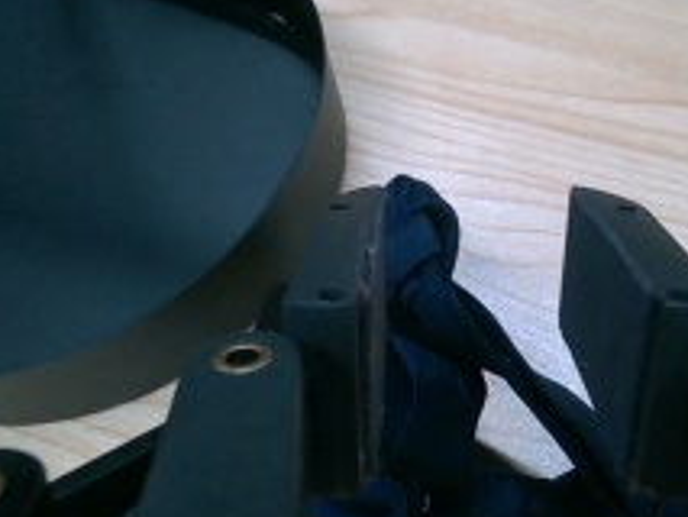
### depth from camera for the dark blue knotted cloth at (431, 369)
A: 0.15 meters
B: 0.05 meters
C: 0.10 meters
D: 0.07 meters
C: 0.10 meters

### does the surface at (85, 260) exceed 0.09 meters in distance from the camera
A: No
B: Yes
B: Yes

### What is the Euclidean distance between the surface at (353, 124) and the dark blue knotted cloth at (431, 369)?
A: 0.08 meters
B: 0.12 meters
B: 0.12 meters

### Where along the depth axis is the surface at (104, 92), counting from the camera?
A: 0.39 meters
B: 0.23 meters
B: 0.23 meters

